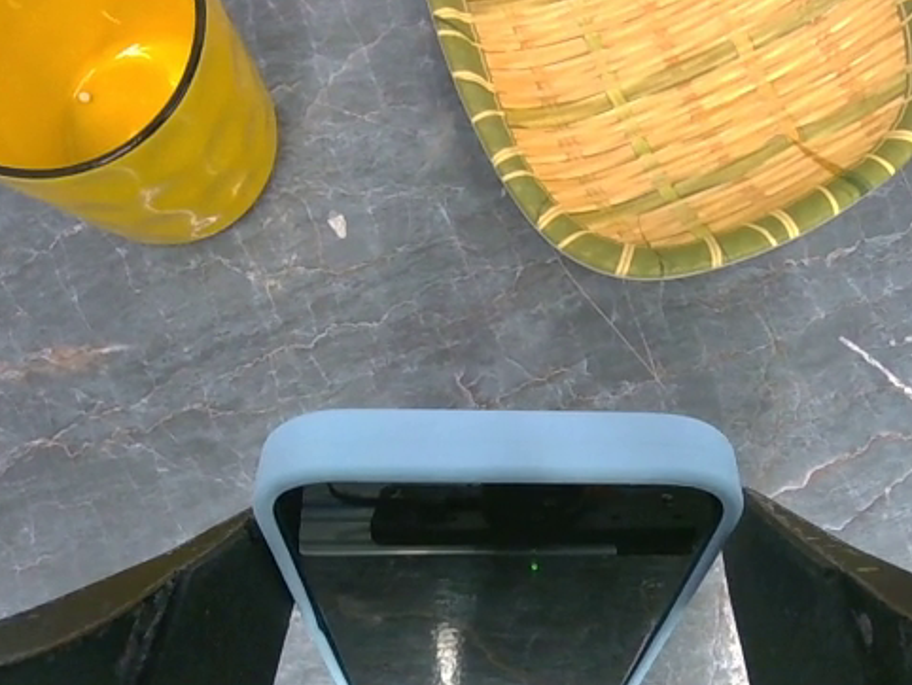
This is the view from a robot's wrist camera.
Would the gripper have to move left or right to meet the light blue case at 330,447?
Left

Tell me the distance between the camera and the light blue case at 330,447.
10 centimeters

